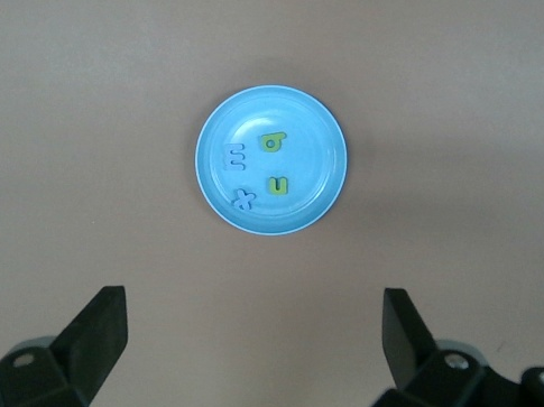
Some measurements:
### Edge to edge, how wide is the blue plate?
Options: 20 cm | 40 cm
20 cm

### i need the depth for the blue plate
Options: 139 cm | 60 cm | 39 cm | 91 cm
60 cm

